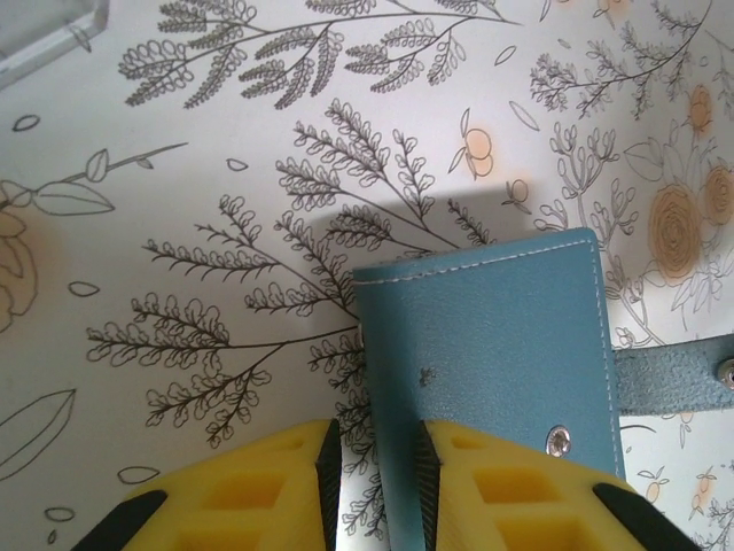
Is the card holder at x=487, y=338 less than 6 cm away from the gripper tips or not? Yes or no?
yes

